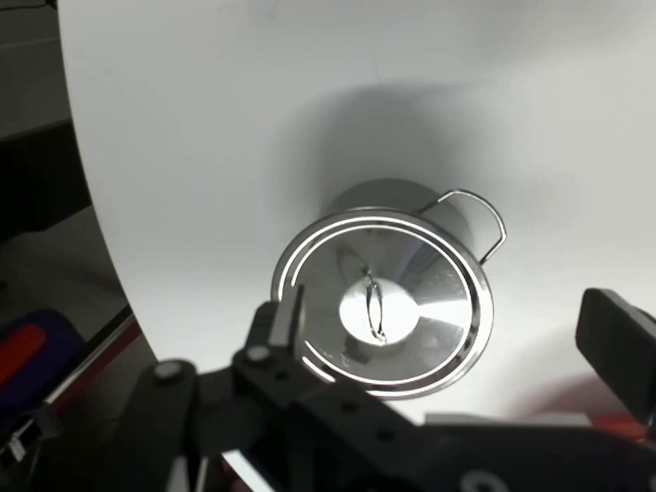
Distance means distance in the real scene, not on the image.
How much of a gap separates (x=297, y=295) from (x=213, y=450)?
0.049 metres

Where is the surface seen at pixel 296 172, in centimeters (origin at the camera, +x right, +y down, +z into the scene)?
(-1.7, -4.1, 28.0)

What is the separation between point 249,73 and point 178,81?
0.134 ft

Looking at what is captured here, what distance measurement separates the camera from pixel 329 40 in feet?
0.813

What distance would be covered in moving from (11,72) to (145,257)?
38.90 inches

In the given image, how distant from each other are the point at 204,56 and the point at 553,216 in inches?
7.93

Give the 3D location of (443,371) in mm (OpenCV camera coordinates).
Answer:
(51, 56, 220)

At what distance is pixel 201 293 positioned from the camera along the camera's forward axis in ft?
1.082

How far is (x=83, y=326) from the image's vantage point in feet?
4.838

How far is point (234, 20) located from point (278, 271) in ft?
0.428

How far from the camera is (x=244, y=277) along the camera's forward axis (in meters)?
0.318

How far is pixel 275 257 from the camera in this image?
1.006ft

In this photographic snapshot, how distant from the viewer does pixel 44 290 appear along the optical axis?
1.441 metres

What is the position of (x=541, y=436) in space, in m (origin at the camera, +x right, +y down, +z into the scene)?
(0.040, 0.036, 0.092)

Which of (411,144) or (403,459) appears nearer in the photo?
(403,459)

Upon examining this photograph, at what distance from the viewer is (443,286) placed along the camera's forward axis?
8.16 inches

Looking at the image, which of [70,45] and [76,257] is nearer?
[70,45]

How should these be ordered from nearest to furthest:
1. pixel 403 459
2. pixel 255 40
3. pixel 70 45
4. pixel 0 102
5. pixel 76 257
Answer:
1. pixel 403 459
2. pixel 255 40
3. pixel 70 45
4. pixel 0 102
5. pixel 76 257

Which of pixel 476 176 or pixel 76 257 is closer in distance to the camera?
pixel 476 176

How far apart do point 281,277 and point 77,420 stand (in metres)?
1.636

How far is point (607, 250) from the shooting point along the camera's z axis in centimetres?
26.2

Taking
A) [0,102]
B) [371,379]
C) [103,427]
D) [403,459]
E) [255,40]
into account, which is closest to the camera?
[403,459]

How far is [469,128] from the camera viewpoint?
251 mm
